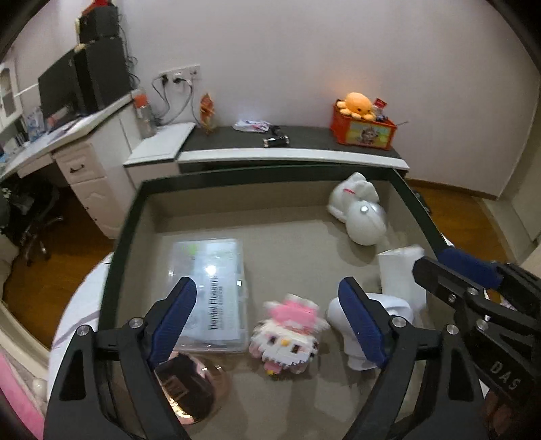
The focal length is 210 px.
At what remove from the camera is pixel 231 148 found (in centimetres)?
90.9

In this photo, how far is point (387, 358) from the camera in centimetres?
5.2

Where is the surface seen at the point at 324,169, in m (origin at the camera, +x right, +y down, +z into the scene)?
(0.060, -0.054, 0.200)

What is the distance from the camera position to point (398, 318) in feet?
0.222

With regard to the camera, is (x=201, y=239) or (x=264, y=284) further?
(x=201, y=239)

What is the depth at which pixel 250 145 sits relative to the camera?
0.935 metres

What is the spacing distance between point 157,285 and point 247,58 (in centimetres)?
109.9

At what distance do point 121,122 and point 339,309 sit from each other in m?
1.129

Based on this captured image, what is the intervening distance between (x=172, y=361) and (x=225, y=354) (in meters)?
0.055

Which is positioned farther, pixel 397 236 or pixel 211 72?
pixel 211 72

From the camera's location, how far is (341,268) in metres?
0.183

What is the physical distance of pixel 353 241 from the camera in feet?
0.663

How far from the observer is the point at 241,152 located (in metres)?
0.892

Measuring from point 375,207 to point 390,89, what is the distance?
4.040ft

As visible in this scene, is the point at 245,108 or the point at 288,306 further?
the point at 245,108

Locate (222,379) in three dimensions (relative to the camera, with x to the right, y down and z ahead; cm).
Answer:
(-3.1, 11.3, 11.7)

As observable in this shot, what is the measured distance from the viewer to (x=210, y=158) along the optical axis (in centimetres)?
86.2

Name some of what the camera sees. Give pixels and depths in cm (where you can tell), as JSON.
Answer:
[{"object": "clear flosser box", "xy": [209, 291]}, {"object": "rose-gold round lid", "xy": [185, 386], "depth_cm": 7.8}]
